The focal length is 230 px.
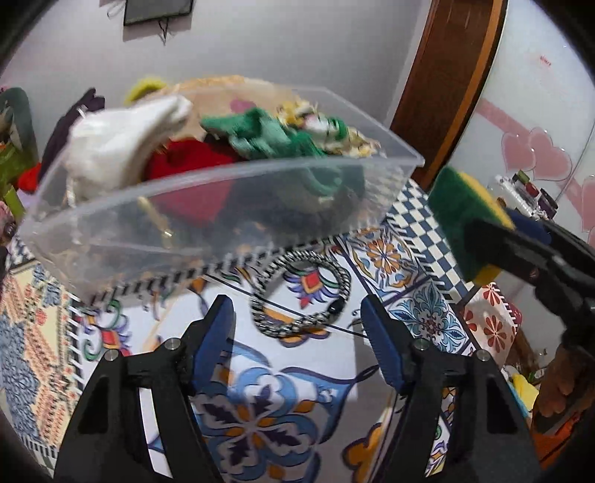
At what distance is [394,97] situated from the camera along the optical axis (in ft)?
5.999

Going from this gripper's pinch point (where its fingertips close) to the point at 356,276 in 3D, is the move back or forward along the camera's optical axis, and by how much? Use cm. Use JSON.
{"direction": "forward", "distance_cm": 2.7}

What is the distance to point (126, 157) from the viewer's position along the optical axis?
0.301 feet

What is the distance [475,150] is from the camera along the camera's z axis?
0.894m

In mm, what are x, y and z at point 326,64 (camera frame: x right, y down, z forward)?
(214, -1327, 1340)

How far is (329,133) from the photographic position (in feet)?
0.463

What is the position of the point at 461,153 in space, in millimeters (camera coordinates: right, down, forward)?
(925, -491, 982)

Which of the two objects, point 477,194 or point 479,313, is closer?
point 477,194

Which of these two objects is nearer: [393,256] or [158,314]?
[158,314]

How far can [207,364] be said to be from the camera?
0.246 ft

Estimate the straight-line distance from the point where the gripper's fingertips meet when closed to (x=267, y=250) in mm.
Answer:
43

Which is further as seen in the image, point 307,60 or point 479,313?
point 307,60

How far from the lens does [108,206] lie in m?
0.071

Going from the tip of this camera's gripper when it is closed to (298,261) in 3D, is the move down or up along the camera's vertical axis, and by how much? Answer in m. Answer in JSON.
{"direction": "up", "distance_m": 0.020}

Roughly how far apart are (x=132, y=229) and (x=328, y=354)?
12.4cm

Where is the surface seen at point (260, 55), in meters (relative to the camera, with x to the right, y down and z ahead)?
(-0.243, -1.200, 1.110)

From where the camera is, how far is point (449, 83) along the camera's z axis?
4.073 feet

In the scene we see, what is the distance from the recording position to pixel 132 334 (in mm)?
103

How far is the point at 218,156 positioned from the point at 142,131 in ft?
0.199

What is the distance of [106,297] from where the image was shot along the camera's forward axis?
0.111m

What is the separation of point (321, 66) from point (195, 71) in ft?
2.987

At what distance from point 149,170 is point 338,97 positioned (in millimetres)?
193

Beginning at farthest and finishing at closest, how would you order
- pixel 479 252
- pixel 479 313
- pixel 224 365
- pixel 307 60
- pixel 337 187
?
1. pixel 307 60
2. pixel 479 313
3. pixel 337 187
4. pixel 224 365
5. pixel 479 252

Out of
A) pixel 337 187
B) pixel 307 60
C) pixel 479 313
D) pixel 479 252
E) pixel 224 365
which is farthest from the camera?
pixel 307 60

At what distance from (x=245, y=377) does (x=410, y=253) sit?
0.530 feet

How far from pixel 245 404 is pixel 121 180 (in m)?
0.136

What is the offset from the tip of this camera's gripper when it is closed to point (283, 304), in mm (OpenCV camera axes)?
(-9, 5, 6)
